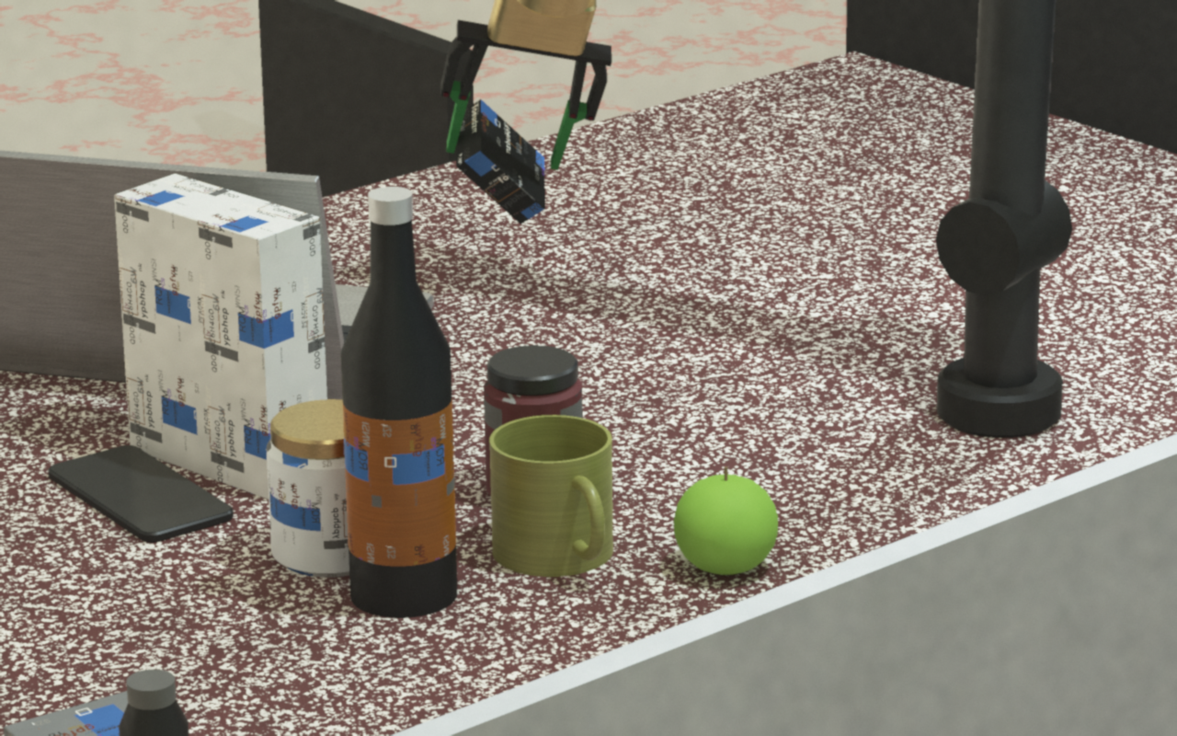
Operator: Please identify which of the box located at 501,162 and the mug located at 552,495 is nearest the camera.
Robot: mug
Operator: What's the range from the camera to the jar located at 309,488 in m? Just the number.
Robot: 2.69
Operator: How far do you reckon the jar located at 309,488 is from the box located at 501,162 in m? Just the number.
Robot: 0.57
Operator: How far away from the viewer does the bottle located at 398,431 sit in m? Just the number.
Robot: 2.60
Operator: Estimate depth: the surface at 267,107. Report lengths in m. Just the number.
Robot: 5.97
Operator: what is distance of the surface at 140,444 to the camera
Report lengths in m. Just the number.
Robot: 2.93
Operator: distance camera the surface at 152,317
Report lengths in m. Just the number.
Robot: 2.87
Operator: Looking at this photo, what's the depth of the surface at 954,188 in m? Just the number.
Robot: 3.48
